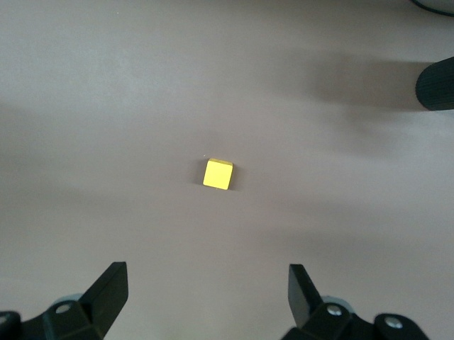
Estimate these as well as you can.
What's the distance from the claw tips to the block at pixel (218, 175), in cm? Digits only. 37.6
